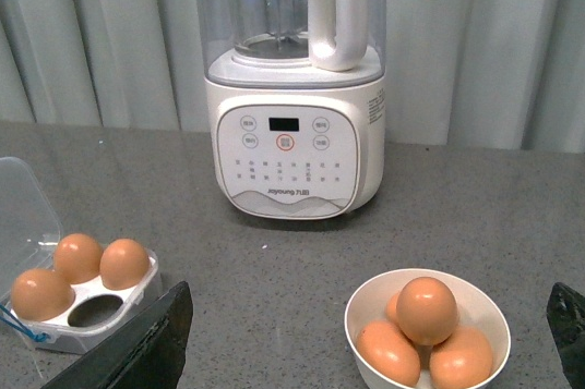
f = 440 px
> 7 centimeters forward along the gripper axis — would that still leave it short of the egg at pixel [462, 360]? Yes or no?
Yes.
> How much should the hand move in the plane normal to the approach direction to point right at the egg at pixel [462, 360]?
Aligning the claw with the egg at pixel [462, 360] in the gripper's own frame takes 8.7 centimeters right and 18.3 centimeters down.
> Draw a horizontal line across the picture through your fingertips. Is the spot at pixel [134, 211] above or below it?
The spot at pixel [134, 211] appears above the fingertips in the picture.
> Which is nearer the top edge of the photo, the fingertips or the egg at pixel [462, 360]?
The fingertips are closer to the top edge than the egg at pixel [462, 360].
